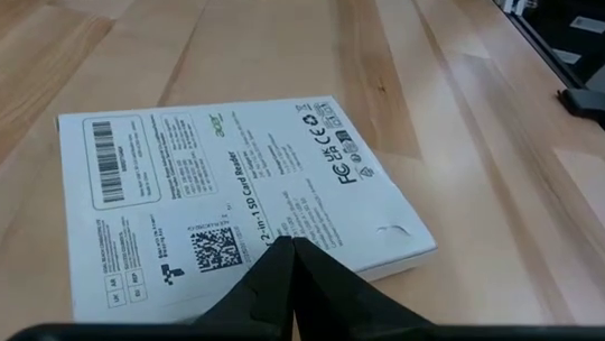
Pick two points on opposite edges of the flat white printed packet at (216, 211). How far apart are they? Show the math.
True size ≈ 11.0 cm
Edges: (65, 222), (406, 199)
Size in pixels = sqrt((406 - 65)^2 + (222 - 199)^2) = 342 px
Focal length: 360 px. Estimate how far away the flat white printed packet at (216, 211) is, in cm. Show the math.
Distance from the camera = focal length * true size / size in pixels = 360 * 11.0 / 342 = 11.6 cm
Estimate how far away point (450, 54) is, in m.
0.211
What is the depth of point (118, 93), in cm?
14.6
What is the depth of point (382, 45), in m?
0.204
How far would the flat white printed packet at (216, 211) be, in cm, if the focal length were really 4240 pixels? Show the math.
Distance from the camera = focal length * true size / size in pixels = 4240 * 11.0 / 342 = 136.4 cm
